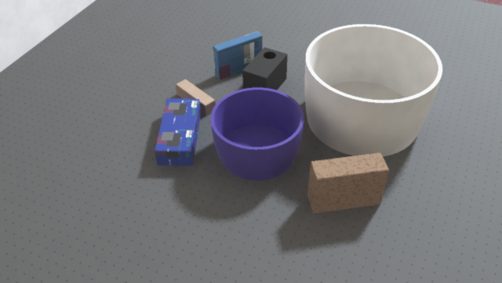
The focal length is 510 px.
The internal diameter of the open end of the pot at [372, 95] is 14cm.
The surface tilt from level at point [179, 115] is 0 deg.
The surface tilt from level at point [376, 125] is 87 deg.
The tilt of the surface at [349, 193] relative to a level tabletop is 90 deg.
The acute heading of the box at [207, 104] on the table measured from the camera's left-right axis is 47 deg.
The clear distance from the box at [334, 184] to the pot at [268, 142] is 3cm.
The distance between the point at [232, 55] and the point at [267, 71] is 7cm.
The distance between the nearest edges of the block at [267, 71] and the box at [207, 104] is 5cm.
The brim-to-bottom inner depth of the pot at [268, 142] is 5cm.
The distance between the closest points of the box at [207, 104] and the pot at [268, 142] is 4cm.
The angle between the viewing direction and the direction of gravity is 46 deg.
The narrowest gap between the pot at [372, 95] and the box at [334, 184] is 4cm.
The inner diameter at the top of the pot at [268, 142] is 10cm.
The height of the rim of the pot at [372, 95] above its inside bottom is 8cm.
